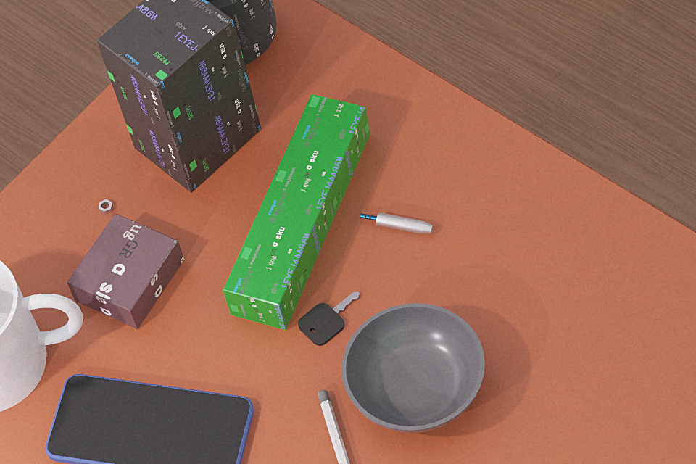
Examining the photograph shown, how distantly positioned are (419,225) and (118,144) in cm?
25.3

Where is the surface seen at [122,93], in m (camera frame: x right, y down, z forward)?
(-0.167, -0.103, 1.595)

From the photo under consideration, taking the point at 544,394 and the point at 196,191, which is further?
the point at 196,191

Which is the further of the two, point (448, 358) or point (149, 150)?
point (149, 150)

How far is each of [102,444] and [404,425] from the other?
0.707 feet

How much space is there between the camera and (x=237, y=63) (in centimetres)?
158.6

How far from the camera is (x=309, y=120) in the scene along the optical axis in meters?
1.62

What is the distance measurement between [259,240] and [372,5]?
125.3 centimetres

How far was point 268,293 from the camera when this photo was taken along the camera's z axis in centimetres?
154.5

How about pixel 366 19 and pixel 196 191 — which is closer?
pixel 196 191

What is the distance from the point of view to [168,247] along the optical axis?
158.6cm

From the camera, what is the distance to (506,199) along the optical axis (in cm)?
160.9

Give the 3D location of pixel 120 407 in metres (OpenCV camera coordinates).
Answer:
(-0.163, 0.126, 1.544)

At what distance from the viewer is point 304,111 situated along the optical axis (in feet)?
5.33

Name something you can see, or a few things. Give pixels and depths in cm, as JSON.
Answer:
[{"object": "key", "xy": [325, 320], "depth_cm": 156.8}, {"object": "nut", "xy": [104, 204], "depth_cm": 164.5}]

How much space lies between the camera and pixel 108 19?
2.82 m

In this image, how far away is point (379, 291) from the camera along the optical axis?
1580 millimetres

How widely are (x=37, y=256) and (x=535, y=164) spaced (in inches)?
15.03
